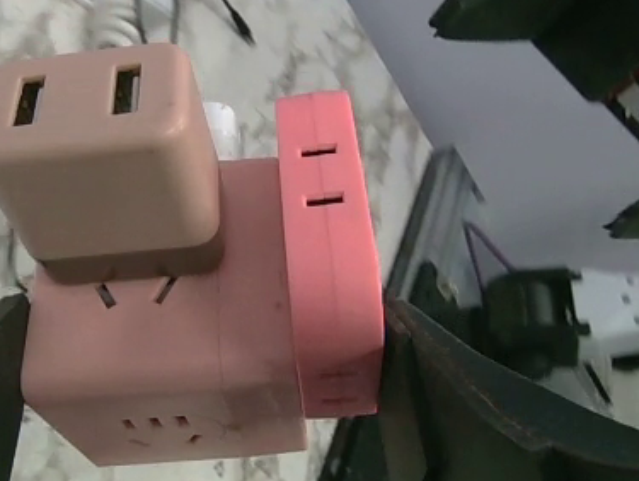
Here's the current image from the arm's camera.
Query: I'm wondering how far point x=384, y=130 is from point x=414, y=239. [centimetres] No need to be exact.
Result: The distance of point x=414, y=239 from point x=384, y=130 is about 12 centimetres.
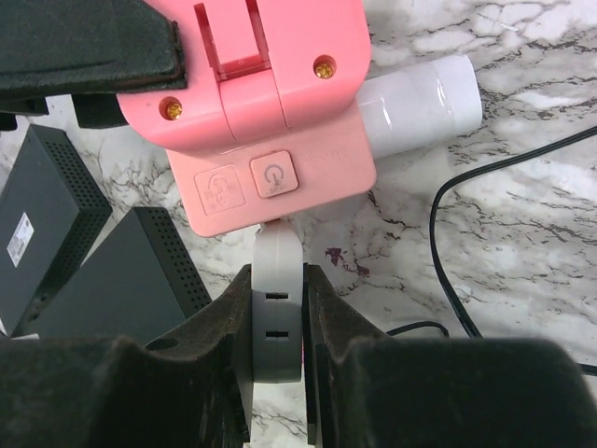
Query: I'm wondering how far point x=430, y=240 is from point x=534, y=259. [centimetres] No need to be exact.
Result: The distance of point x=534, y=259 from point x=430, y=240 is about 4 centimetres.
